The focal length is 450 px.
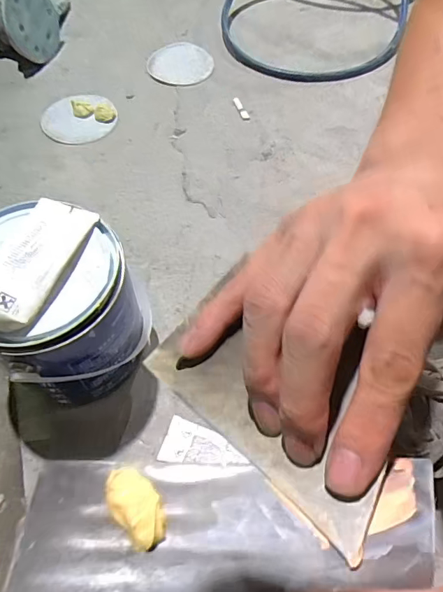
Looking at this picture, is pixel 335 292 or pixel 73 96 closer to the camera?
pixel 335 292

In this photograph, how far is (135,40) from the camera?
0.820m

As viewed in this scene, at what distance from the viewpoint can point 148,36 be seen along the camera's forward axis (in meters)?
0.819

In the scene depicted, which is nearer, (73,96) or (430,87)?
(430,87)

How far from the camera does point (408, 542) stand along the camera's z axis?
0.498 feet

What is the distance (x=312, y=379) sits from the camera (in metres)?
0.148

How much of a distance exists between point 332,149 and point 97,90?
394 mm

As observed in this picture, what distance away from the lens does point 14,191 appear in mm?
629

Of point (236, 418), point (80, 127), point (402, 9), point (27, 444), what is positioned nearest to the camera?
point (236, 418)

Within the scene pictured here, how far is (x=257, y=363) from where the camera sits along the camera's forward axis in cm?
16.4

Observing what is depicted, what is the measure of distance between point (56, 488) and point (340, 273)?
127 millimetres

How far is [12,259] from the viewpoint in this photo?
36.4 centimetres

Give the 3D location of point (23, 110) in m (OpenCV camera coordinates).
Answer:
(-0.316, -0.296, 0.716)

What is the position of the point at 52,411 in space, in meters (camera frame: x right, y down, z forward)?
(-0.179, 0.122, 0.476)

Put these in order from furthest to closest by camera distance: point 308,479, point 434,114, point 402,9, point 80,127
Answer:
1. point 402,9
2. point 80,127
3. point 434,114
4. point 308,479

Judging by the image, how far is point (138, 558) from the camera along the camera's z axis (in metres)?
0.147

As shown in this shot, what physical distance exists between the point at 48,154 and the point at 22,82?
0.176m

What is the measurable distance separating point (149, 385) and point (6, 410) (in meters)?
0.150

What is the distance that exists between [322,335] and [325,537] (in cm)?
7.0

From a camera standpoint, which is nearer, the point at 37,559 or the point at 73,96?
the point at 37,559

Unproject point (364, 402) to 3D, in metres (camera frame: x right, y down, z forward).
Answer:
(0.049, 0.037, 0.155)

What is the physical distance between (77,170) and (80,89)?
0.181 m

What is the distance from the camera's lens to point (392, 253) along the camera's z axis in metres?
0.156
